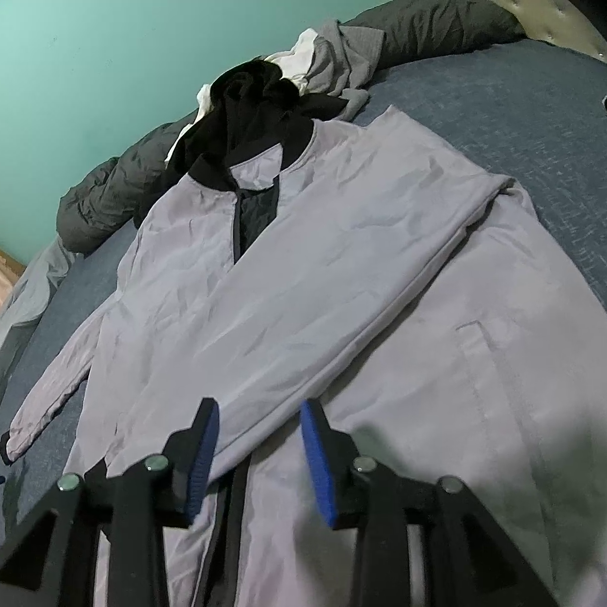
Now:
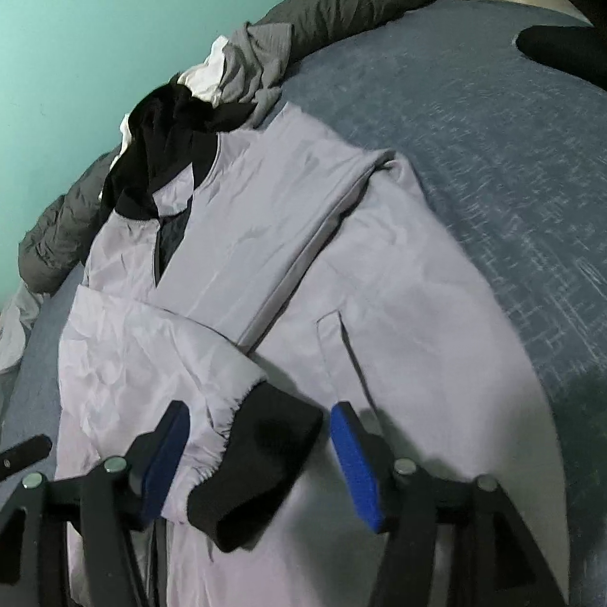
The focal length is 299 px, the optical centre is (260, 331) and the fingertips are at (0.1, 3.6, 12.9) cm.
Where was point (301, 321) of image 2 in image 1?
[437, 325]
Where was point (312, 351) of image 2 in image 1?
[452, 358]
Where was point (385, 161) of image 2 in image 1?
[507, 186]
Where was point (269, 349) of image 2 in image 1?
[397, 348]
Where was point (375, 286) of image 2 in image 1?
[518, 304]
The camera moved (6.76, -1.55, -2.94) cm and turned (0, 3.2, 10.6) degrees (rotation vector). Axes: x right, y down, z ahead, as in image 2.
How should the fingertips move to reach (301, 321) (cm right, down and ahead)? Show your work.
Match in image 1: (437, 325)
Lens distortion: too large to triangulate
Estimated depth ~ 19.1 cm
Right of the camera = (x - centre x) * depth / focal length = (301 - 260) * 19.1 / 299 = 2.6 cm
Down from the camera = (y - centre y) * depth / focal length = (321 - 331) * 19.1 / 299 = -0.6 cm
From the fingertips = (right, down, depth) - fingertips = (2.6, -0.6, 19.1) - (0.1, 3.6, 12.9) = (2.5, -4.2, 6.2) cm
Between the fingers? no
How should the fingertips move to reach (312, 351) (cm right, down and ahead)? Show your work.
Match in image 1: (452, 358)
Lens distortion: too large to triangulate
Estimated depth ~ 17.3 cm
Right of the camera = (x - centre x) * depth / focal length = (312 - 260) * 17.3 / 299 = 3.0 cm
Down from the camera = (y - centre y) * depth / focal length = (351 - 331) * 17.3 / 299 = 1.2 cm
From the fingertips = (right, down, depth) - fingertips = (3.0, 1.2, 17.3) - (0.1, 3.6, 12.9) = (2.9, -2.4, 4.4) cm
Between the fingers? no
